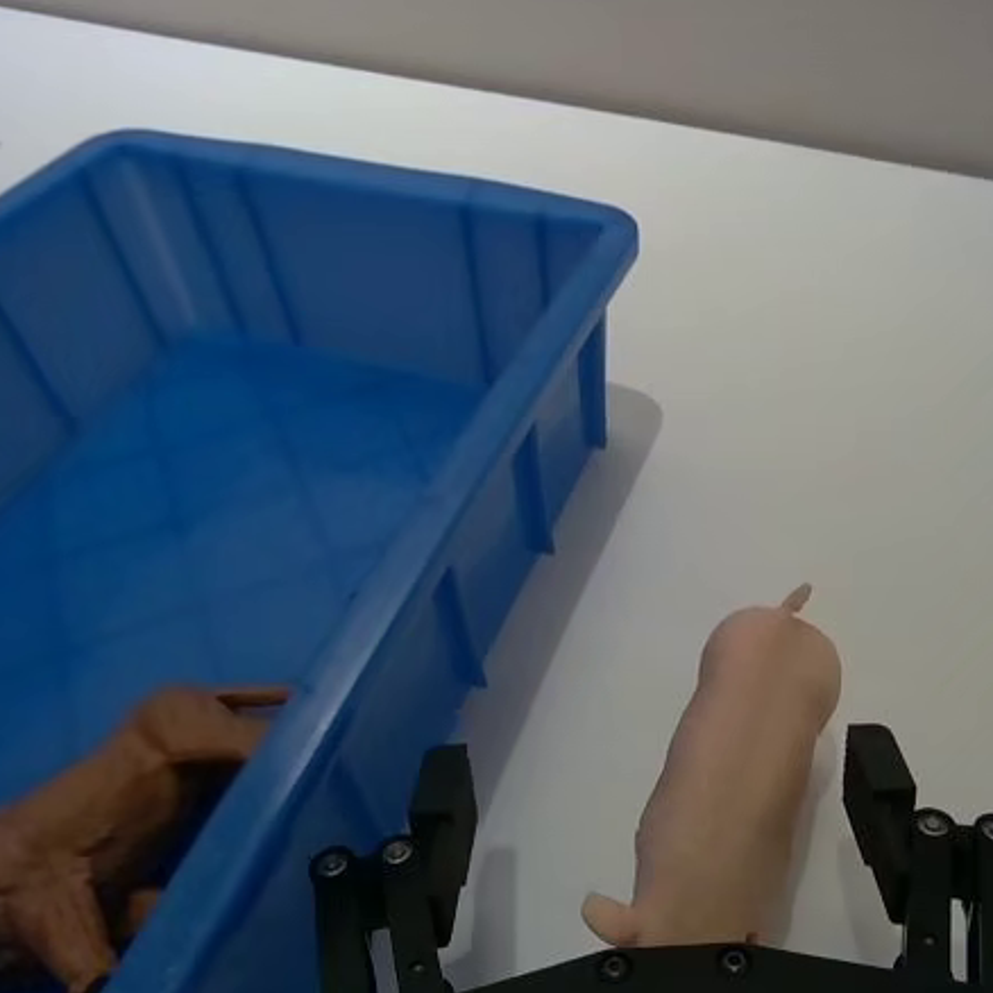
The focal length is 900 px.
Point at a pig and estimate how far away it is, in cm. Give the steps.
Location: (719, 817)
Opposite edges: (669, 746), (799, 807)
Apparent size = sqrt((799 - 669)^2 + (807 - 746)^2) = 144 px
Actual size: about 2.7 cm
Distance = focal length * actual size / apparent size = 900 * 2.7 / 144 = 16.9 cm
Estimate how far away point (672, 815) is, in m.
0.157
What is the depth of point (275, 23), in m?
0.485
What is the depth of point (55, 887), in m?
0.168
